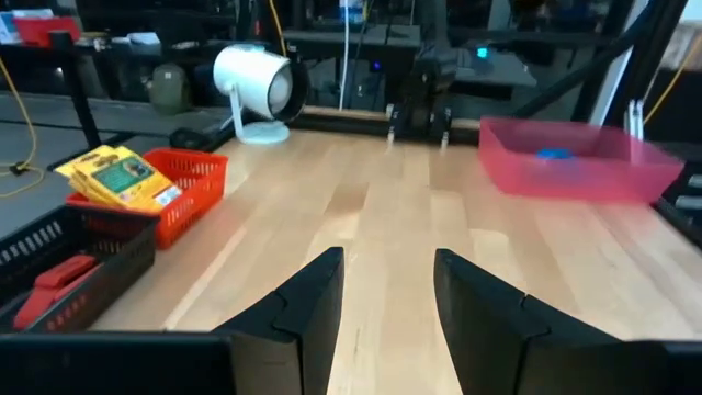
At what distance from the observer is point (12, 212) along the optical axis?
194.3 cm

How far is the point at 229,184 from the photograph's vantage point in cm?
53.7

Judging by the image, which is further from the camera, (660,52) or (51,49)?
(51,49)

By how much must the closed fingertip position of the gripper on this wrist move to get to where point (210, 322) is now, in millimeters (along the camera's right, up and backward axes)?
(-138, -88, -203)

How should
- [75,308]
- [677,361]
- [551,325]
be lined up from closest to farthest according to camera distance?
[677,361]
[551,325]
[75,308]

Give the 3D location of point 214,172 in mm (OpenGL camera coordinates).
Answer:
(-180, 37, -456)

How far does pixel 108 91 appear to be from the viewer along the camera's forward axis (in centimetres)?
343.4

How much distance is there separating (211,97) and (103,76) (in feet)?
3.976

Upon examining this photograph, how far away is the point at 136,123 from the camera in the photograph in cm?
300.4

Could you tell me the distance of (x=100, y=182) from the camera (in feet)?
1.208

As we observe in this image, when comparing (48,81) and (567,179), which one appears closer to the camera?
(567,179)

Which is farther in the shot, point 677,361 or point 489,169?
point 489,169

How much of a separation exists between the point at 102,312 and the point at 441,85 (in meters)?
0.608

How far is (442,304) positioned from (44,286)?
38.6cm

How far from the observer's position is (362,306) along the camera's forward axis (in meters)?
0.336

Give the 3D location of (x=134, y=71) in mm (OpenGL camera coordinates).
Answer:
(-2098, 1239, -3358)

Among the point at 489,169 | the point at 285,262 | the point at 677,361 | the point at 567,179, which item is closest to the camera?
the point at 677,361

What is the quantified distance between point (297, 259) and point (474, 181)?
13.23 inches

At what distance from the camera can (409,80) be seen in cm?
68.0

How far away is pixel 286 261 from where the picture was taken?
1.271 ft

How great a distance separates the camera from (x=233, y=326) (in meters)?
0.060

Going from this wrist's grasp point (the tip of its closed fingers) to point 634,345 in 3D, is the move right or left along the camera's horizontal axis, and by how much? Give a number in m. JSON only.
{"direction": "right", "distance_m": 0.021}

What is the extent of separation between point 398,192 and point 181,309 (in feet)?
1.091

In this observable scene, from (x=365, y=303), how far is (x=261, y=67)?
17.21 inches

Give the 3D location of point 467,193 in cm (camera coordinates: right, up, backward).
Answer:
(17.5, 1.2, -54.6)

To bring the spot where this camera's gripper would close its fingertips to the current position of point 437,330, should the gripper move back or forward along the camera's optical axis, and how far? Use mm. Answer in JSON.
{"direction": "forward", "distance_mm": 206}

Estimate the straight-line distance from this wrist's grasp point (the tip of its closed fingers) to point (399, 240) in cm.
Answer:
32.6
